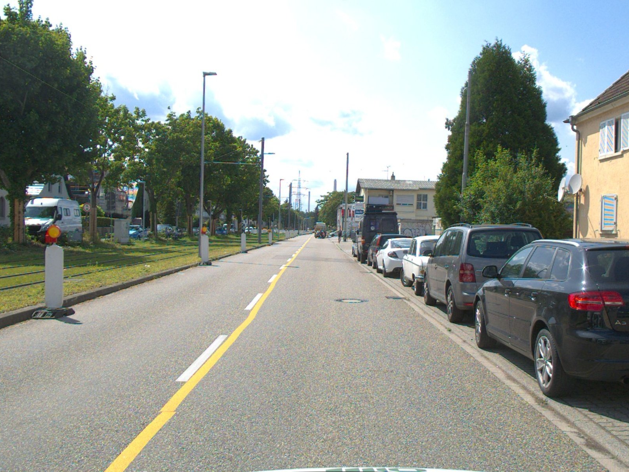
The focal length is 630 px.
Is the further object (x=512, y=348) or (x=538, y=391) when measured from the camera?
(x=512, y=348)

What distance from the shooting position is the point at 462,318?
10625 millimetres

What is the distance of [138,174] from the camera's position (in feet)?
179

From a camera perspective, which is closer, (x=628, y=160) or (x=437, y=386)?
(x=437, y=386)

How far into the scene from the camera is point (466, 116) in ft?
125

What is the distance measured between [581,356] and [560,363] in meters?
0.33

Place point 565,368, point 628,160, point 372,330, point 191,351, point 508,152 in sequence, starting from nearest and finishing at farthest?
point 565,368 < point 191,351 < point 372,330 < point 628,160 < point 508,152

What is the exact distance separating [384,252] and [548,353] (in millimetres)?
16493

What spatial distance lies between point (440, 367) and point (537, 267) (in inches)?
61.2

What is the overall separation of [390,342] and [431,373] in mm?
2051

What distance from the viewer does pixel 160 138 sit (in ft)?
190

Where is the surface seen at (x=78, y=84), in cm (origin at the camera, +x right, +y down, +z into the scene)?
(-1176, -721, 3215)

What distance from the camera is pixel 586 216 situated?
87.2ft

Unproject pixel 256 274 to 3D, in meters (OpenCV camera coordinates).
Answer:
(-1.95, 1.25, 21.70)

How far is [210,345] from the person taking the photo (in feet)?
28.4

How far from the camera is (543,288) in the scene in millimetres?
6095

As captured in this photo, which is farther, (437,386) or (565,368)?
(437,386)

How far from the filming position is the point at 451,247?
11.5 meters

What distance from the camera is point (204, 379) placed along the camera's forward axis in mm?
6748

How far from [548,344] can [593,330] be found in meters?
0.80

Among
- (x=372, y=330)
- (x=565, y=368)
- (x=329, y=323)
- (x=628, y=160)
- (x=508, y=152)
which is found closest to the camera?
(x=565, y=368)

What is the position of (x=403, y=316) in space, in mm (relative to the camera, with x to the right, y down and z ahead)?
(1651, 1417, 11649)

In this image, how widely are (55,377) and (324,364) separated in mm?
2927
